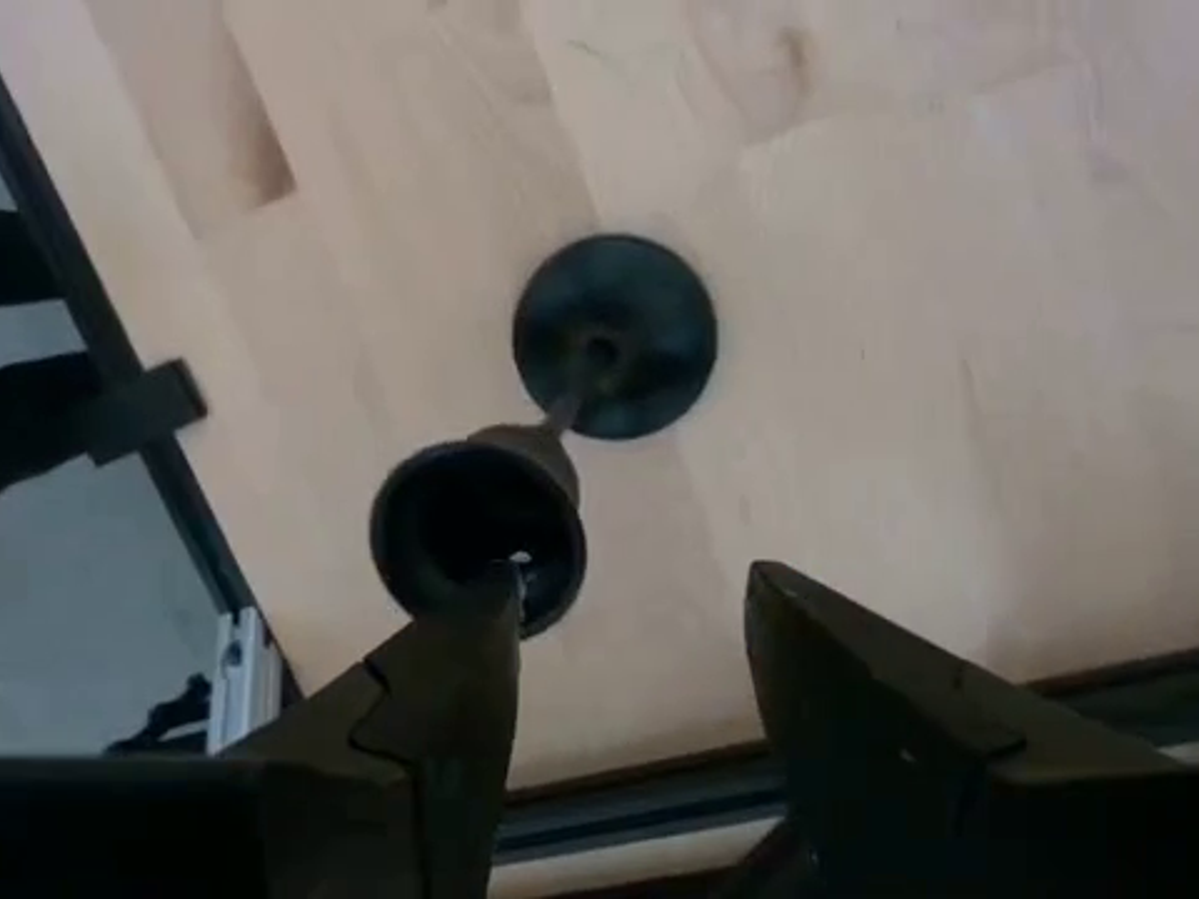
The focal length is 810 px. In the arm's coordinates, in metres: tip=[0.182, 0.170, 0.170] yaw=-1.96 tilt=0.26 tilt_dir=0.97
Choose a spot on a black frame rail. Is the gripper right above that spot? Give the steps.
Black frame rail: pixel (193, 523)
Where the gripper would land: (715, 361)
Gap right in the image ≈ -0.211 m
Gap up in the image ≈ -0.080 m
Image right, in the arm's axes = (cos(yaw), sin(yaw)) = (cos(-1.96), sin(-1.96)) = (-0.379, -0.925)
Image up, in the arm's axes = (-sin(yaw), cos(yaw)) = (0.925, -0.379)
Move = gap right * image right + gap up * image up = -0.211 * (-0.379, -0.925) + (-0.080) * (0.925, -0.379) = (0.006, 0.225) m
New position = tip + move = (0.182, 0.170) + (0.006, 0.225) = (0.188, 0.395) m
Distance to move = sqrt(0.006^2 + 0.225^2) = 0.225 m
Lined up (within 0.02 m)? 0.225 >= 0.02, so no
